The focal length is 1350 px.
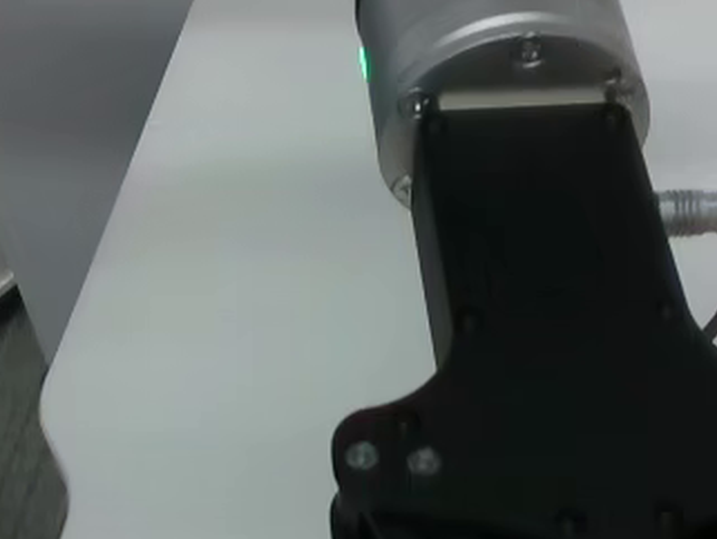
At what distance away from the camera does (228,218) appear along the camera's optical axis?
0.521 metres

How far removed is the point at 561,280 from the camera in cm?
23.2

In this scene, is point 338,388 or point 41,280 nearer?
point 338,388

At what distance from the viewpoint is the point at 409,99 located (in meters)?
0.269

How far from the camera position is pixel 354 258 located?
19.33 inches

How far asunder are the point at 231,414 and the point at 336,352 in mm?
42

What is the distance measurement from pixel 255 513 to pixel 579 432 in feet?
0.666

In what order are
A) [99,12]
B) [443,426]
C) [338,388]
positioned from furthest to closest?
[99,12]
[338,388]
[443,426]

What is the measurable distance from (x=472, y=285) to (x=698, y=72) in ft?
1.177

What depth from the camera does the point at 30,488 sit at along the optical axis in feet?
5.594

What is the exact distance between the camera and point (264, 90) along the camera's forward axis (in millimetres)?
592

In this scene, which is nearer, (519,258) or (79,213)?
(519,258)

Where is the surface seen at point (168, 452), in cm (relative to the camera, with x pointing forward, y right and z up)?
(42.3, -6.0, -5.8)

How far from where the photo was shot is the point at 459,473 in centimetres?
20.8

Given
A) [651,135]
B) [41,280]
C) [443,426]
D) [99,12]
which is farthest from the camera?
[41,280]

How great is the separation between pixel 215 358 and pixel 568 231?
0.773 ft

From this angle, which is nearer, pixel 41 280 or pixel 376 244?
pixel 376 244

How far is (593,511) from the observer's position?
204mm

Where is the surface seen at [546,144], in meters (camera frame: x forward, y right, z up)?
(0.257, 0.035, 0.023)

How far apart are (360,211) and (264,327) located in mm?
71

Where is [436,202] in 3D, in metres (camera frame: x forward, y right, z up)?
(0.247, 0.014, 0.012)

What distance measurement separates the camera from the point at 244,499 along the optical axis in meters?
0.403

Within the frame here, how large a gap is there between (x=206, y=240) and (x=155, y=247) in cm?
1.9
